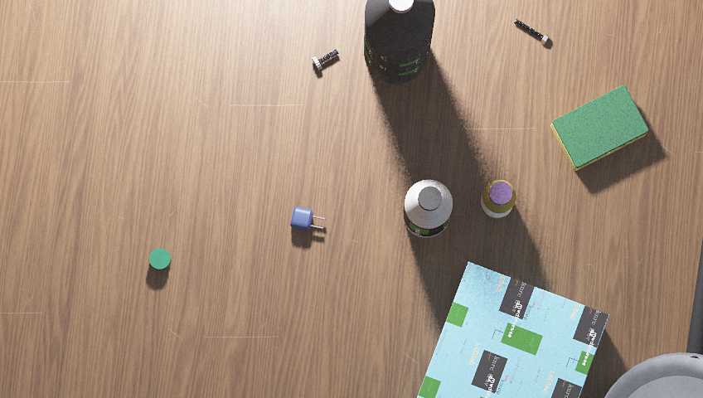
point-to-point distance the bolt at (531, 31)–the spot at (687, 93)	0.22 metres
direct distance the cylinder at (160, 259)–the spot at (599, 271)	0.58 metres
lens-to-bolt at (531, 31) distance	3.20 metres
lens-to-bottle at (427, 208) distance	3.02 metres
